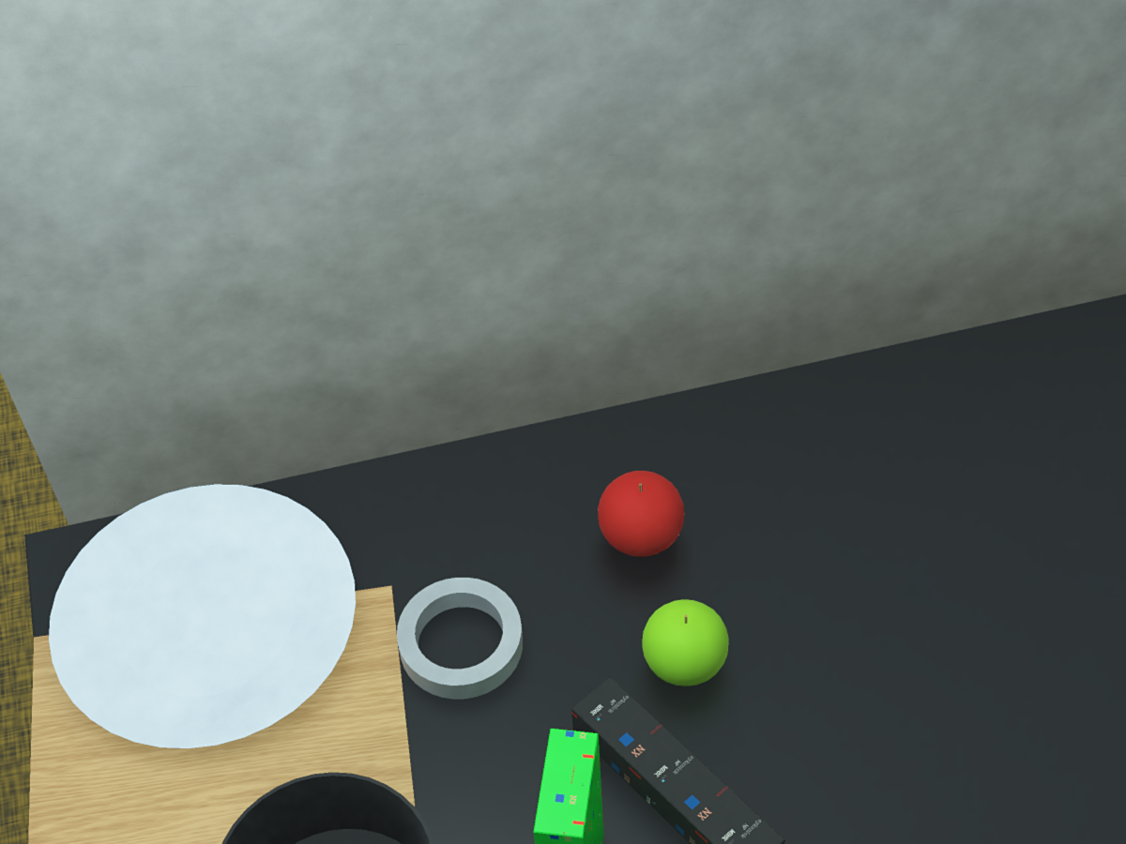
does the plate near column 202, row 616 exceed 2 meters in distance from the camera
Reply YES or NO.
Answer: NO
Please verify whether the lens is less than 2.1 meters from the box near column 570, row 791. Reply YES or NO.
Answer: YES
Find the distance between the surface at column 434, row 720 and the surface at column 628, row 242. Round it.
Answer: 0.6 meters
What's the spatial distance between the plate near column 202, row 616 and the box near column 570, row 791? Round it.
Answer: 0.5 meters
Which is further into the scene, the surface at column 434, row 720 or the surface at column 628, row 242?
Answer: the surface at column 628, row 242
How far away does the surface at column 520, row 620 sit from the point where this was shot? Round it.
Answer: 1.6 meters
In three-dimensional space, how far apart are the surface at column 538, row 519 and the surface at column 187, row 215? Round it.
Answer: 0.4 meters
